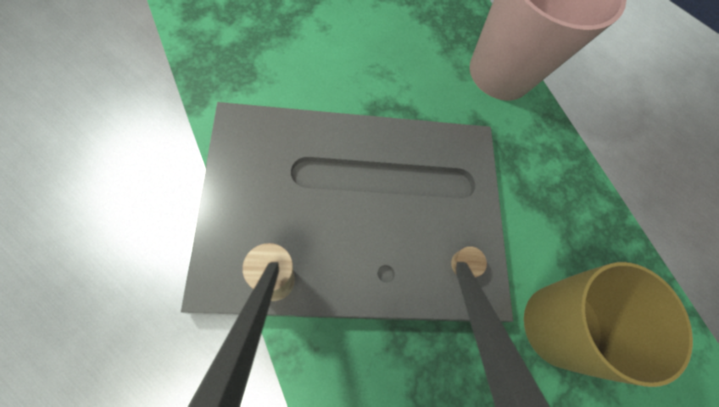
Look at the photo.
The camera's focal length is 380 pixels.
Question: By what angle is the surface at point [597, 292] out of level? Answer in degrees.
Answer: 85 deg.

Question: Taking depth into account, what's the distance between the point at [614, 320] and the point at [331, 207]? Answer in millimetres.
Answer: 191 millimetres.

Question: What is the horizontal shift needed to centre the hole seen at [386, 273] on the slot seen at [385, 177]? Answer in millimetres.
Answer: 64 millimetres.

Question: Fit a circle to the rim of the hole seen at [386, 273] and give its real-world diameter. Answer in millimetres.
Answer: 11 millimetres.

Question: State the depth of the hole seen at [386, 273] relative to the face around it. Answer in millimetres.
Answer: 6 millimetres.

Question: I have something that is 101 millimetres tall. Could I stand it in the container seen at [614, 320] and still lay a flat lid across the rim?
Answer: No.

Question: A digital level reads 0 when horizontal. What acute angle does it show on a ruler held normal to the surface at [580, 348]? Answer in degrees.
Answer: 2 deg.

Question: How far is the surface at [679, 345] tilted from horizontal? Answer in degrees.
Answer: 89 deg.

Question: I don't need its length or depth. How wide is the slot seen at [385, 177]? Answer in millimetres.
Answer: 22 millimetres.

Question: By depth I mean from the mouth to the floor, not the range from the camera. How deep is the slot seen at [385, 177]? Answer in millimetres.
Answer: 7 millimetres.

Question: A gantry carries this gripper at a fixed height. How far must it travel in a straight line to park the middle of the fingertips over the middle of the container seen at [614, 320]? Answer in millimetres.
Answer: 142 millimetres.

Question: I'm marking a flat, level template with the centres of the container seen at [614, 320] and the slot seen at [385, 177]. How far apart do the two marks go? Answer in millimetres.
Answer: 150 millimetres.

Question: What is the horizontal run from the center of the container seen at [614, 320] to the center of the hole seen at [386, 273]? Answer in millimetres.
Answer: 123 millimetres.

